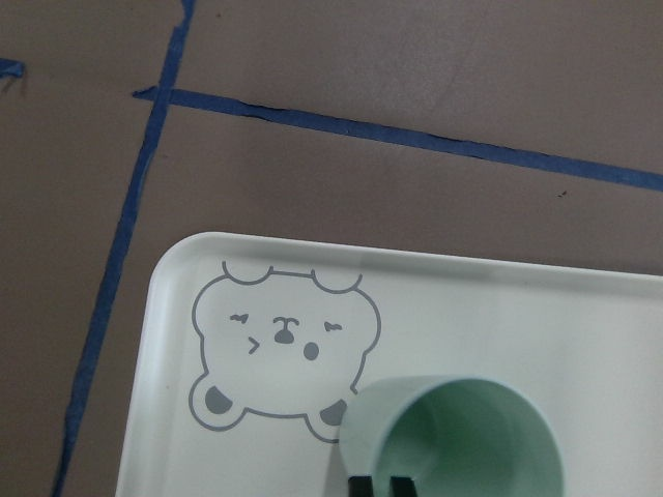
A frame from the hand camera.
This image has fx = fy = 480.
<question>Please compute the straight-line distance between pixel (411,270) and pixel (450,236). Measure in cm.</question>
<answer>I'd say 3.0 cm.</answer>
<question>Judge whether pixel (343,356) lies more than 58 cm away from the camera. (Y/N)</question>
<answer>N.</answer>
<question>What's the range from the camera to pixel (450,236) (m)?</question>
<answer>Roughly 0.271 m.</answer>
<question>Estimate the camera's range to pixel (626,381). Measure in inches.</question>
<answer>Estimated at 10.1 in.</answer>
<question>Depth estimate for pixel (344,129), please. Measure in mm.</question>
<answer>It's about 281 mm away.</answer>
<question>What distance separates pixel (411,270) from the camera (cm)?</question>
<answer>I'd estimate 26.6 cm.</answer>
